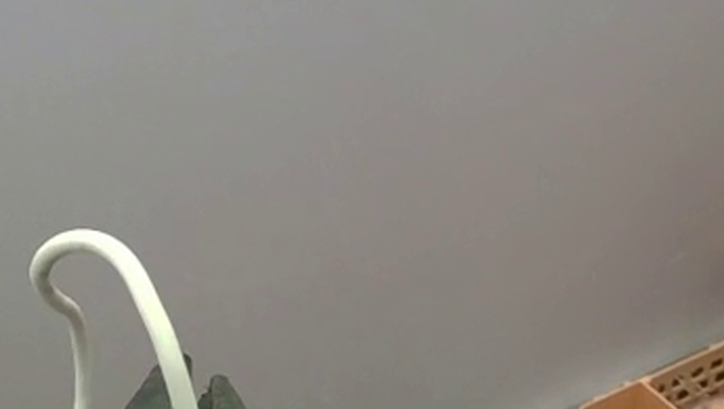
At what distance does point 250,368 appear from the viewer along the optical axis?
2.364 ft

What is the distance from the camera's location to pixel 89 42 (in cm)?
55.3

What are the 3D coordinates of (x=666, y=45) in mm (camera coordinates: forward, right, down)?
(768, 232, -122)

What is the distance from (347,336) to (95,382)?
0.691ft

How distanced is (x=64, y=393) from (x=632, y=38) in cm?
51.3

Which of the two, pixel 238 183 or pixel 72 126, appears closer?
pixel 72 126

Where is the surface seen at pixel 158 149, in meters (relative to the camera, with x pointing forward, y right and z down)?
(0.606, -0.138, -0.037)

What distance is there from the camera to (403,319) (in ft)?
2.538

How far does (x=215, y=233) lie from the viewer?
25.77 inches

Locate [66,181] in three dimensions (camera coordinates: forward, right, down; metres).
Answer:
(0.585, -0.197, -0.016)

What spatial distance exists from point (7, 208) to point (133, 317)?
0.429ft

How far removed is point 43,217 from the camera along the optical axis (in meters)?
0.588

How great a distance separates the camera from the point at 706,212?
2.895ft

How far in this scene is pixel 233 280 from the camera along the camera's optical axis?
0.679 metres

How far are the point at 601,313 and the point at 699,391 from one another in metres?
0.105

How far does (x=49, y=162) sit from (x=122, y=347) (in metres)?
0.162

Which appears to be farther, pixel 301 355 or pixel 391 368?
pixel 391 368

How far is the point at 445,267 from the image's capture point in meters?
0.770

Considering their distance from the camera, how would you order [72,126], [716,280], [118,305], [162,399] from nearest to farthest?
[162,399], [72,126], [118,305], [716,280]

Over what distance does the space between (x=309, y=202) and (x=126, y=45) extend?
186 mm

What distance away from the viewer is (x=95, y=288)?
627mm

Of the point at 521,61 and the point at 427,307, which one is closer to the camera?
the point at 521,61

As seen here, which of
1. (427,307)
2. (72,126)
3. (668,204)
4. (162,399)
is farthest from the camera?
(668,204)
